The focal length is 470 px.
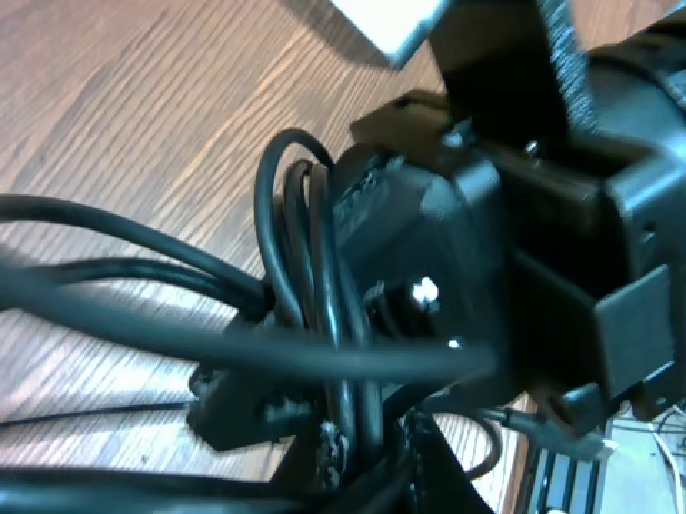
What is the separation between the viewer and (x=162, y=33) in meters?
0.475

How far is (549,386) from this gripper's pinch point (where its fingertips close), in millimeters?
44

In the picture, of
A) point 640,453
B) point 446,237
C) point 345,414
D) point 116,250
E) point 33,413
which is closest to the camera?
point 345,414

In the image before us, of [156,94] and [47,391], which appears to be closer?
[47,391]

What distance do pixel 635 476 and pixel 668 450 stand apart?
13.4cm

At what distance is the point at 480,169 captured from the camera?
3.86 inches

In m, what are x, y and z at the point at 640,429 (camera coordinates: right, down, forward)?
(0.831, 0.482, 1.218)

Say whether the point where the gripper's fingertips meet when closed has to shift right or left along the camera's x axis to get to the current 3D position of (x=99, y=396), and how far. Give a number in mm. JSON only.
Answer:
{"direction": "left", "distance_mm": 175}

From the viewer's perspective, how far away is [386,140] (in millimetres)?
120

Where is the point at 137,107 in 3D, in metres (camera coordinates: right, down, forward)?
(-0.184, -0.135, 0.435)

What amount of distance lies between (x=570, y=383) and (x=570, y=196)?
46mm

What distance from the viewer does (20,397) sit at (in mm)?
326

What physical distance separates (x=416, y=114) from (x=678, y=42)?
7.0 centimetres

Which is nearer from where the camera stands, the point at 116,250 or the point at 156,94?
the point at 116,250

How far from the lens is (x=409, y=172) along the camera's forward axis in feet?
0.336

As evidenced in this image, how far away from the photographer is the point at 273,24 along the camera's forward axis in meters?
0.510

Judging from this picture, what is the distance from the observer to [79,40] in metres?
0.452

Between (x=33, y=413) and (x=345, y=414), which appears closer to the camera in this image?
(x=345, y=414)

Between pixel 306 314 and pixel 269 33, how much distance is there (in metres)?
0.486

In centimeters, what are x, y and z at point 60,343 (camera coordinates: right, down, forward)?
(-19.8, 6.1, 34.4)

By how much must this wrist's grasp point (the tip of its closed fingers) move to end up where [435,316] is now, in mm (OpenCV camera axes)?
(14, -20, 11)

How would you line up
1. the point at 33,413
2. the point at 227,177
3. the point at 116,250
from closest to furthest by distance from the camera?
the point at 33,413, the point at 116,250, the point at 227,177

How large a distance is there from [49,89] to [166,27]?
5.00 inches

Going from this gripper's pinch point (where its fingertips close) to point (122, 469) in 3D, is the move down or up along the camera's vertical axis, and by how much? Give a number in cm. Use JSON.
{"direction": "down", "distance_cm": 10.8}

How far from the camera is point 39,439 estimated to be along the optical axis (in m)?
0.319

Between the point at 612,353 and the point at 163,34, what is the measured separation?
508 mm

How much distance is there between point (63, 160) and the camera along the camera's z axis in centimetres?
40.1
